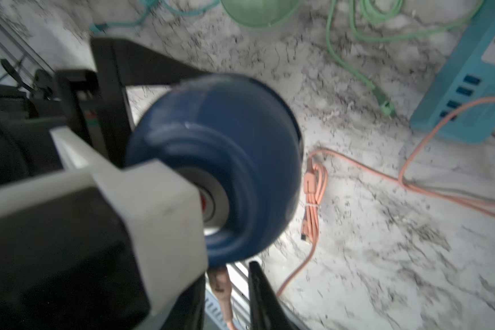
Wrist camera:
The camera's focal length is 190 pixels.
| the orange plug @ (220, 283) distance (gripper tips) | 6 millimetres |
